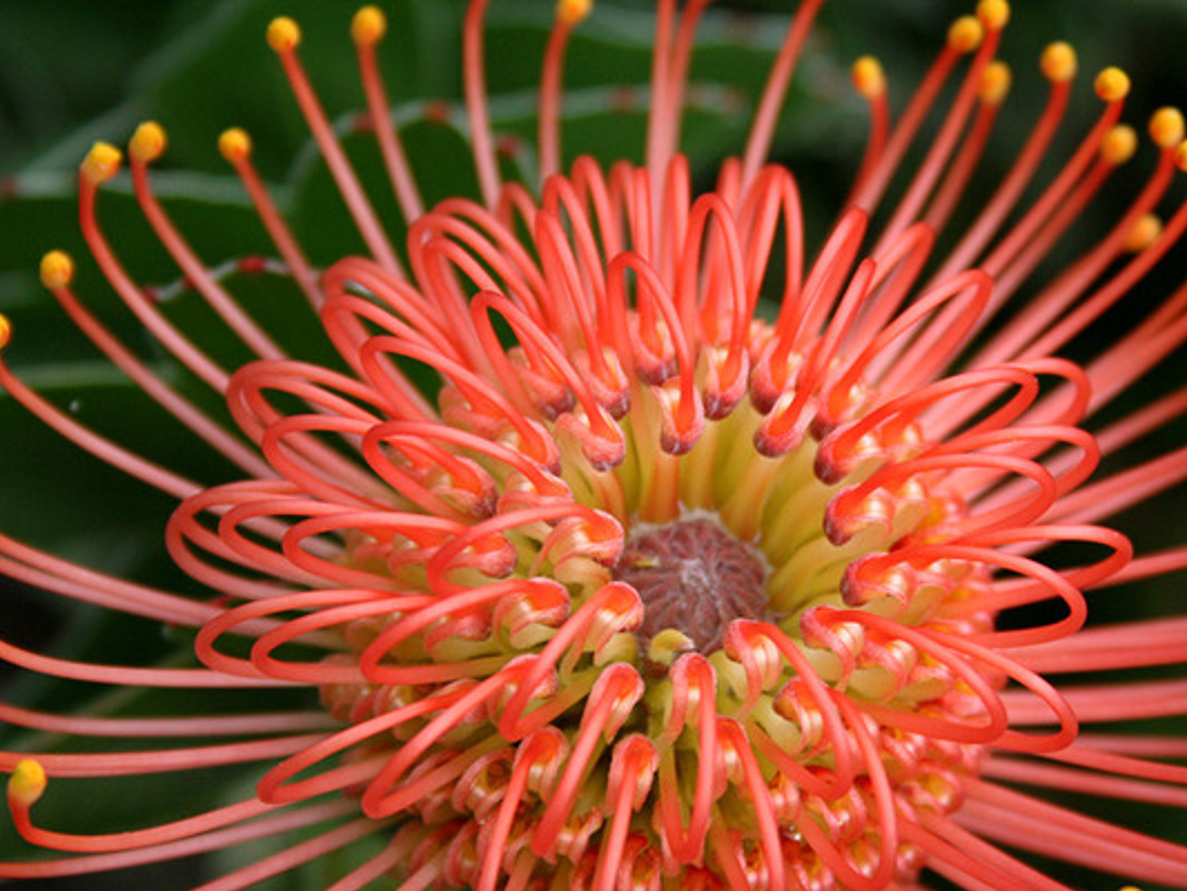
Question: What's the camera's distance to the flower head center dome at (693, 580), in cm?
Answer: Around 16.5 cm

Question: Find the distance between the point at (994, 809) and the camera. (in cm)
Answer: Around 17.0 cm

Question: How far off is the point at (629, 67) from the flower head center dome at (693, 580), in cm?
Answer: Around 4.9 cm

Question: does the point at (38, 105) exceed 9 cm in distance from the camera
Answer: Yes

